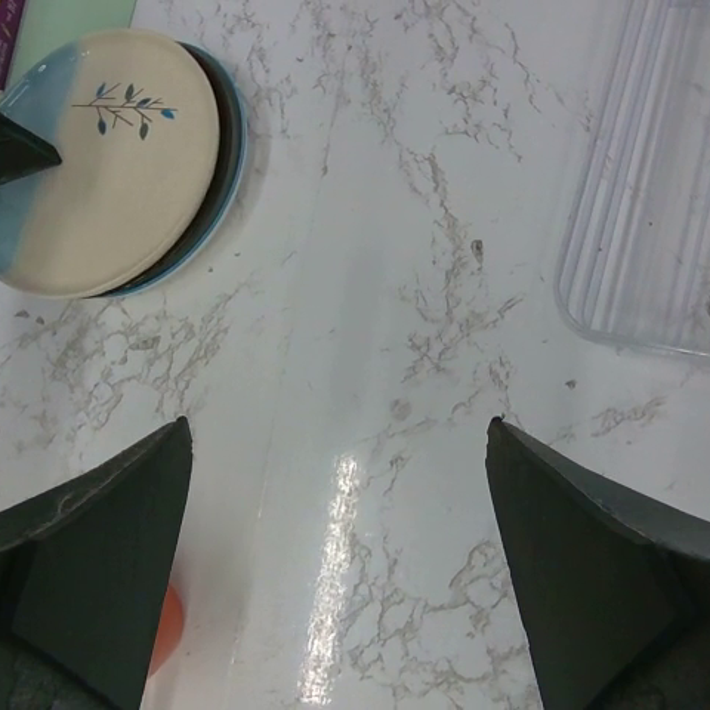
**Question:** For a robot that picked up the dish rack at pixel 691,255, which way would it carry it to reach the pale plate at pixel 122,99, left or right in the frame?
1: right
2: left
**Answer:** 2

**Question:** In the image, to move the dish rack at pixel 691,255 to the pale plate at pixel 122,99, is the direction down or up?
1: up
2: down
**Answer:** 1

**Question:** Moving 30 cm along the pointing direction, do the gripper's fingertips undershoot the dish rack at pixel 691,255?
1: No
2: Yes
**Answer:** 1

